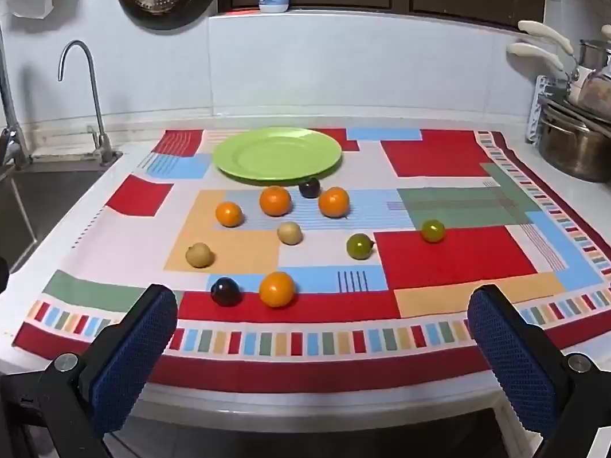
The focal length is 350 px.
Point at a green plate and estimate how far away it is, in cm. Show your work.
Position in the image: (277, 153)
Edges: (213, 154), (341, 154)
Size in pixels = 341 − 213 = 128 px
True size ≈ 21.7 cm
Depth = focal length × true size ÷ size in pixels = 350 × 21.7 ÷ 128 = 59.3 cm
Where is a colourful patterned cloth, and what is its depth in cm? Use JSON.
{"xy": [382, 321], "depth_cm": 30.1}
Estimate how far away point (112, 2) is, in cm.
56.1
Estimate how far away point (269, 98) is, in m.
0.691
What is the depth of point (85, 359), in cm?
6.3
